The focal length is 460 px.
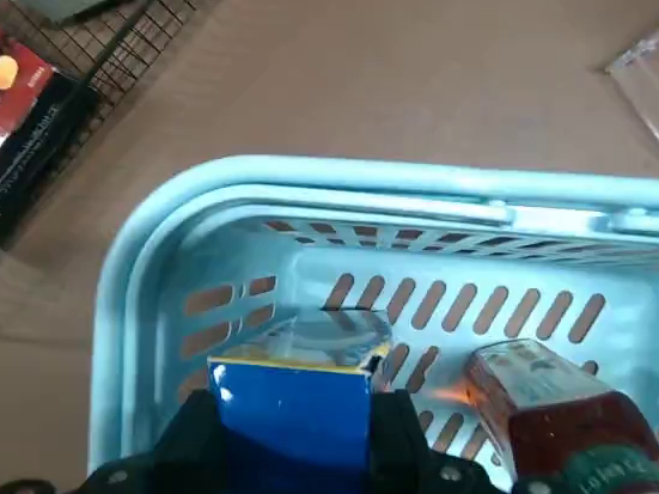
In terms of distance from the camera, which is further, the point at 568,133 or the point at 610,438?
the point at 568,133

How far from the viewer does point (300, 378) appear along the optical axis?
12.0 cm

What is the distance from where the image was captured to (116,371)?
0.165 metres

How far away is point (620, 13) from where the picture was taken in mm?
317

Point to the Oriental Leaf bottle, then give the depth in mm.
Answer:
(554,414), 199 mm

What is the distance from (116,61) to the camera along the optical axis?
1.153 ft

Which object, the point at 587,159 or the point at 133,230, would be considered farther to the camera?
the point at 587,159

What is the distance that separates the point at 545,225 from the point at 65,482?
40.2 centimetres

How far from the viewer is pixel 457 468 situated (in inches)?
3.98

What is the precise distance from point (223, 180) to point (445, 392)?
0.242 m

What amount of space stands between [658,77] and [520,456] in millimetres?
275

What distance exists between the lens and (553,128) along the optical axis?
32.2 cm

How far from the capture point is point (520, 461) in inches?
7.80

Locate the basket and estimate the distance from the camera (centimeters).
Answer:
[339, 181], 15.9 centimeters

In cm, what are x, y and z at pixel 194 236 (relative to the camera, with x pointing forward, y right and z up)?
(17.7, -5.2, 0.4)

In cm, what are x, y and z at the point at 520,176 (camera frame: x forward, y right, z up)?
(15.4, 6.4, 2.3)

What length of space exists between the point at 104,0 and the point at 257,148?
15.4 cm

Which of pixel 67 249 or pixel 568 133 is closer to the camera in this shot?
pixel 568 133

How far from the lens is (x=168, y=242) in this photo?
0.169 metres
